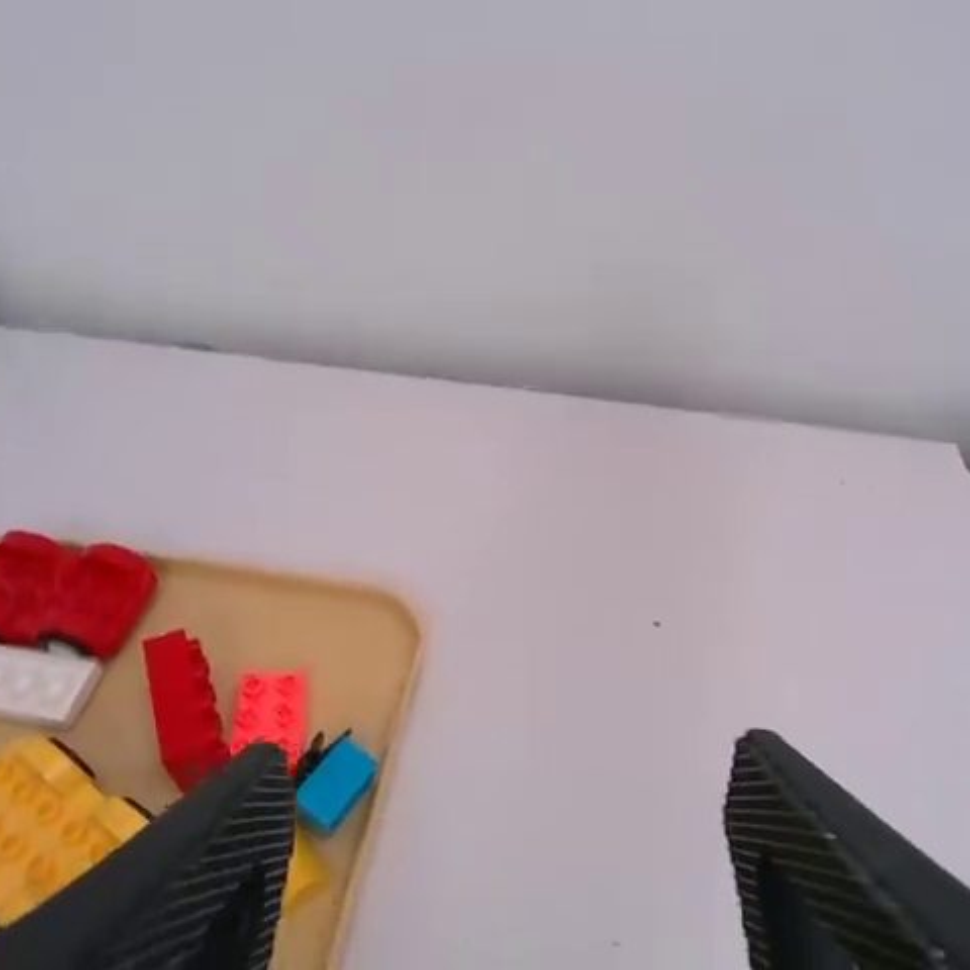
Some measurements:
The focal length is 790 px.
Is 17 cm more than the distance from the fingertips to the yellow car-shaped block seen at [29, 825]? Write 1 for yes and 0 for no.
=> 0
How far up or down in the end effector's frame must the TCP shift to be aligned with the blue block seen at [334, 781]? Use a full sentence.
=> The TCP, moving up or down in gripper coordinates to center on the blue block seen at [334, 781], needs to go 17.6 cm down.
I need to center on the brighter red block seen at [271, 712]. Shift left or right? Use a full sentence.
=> With respect to the fingers, the brighter red block seen at [271, 712] is located on the left.
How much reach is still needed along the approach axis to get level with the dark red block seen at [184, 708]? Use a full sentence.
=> Along the gripper's pointing direction, the dark red block seen at [184, 708] lies ahead of the fingertips by 19.5 cm.
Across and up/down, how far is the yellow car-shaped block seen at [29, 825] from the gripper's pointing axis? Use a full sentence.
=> To line the gripper up with the yellow car-shaped block seen at [29, 825] in its own frame, it should move 18.9 cm left and 18.1 cm down.
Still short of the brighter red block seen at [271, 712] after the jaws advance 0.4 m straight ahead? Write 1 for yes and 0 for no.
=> 0
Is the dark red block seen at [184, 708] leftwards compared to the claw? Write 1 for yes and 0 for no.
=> 1
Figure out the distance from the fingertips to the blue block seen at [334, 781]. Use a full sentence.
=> The blue block seen at [334, 781] lies roughly 25.3 cm from the fingertips.
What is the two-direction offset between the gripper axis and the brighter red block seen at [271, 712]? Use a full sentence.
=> The alignment correction needed for the brighter red block seen at [271, 712] in the gripper frame is 11.0 cm left and 17.9 cm down.
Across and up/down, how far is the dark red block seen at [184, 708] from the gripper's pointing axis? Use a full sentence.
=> The sideways and vertical offset from the gripper's axis to the dark red block seen at [184, 708] is 14.1 cm left and 16.2 cm down.
